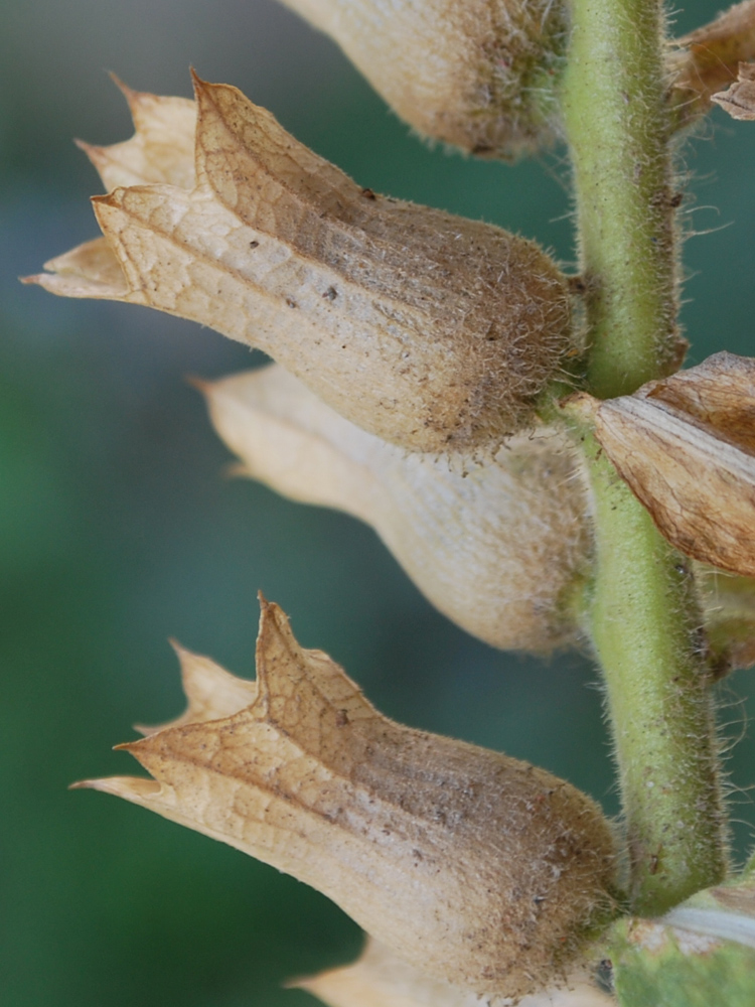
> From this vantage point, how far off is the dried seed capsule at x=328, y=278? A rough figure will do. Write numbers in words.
eight centimetres
